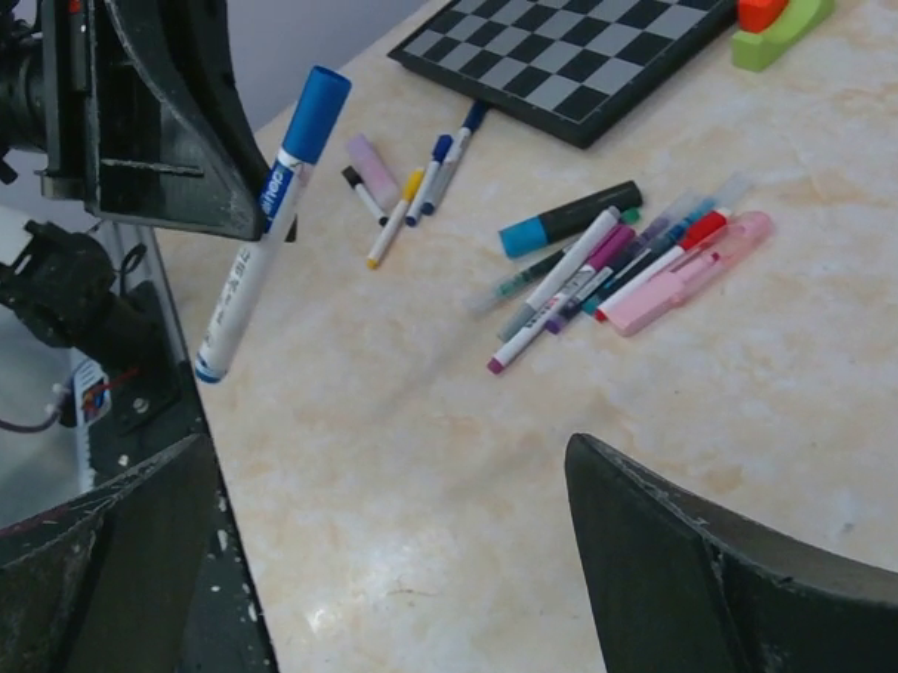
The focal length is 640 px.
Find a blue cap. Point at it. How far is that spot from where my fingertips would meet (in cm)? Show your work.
Where the fingertips would meet: pixel (391, 448), depth ≈ 14.9 cm
Blue cap: pixel (327, 89), depth ≈ 22.1 cm
Ahead = object depth - fingertip depth = 22.1 - 14.9 = 7.2 cm
Right of the fingertips ≈ -2.4 cm
Down from the fingertips ≈ -11.4 cm
Total distance = √(ahead² + right² + down²) = √(7.2² + (-2.4)² + (-11.4)²) = 13.7 cm
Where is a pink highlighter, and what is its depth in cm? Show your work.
Pixel: (681, 281)
Opposite edges: (616, 328), (768, 217)
Span in the image = √((768 - 616)² + (328 - 217)²) = 188 px
Real span ≈ 12.1 cm
Distance = focal length × real span / span in the image = 640 × 12.1 / 188 = 41.2 cm
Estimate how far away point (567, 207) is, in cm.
47.3
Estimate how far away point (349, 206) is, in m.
0.62
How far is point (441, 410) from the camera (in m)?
0.44
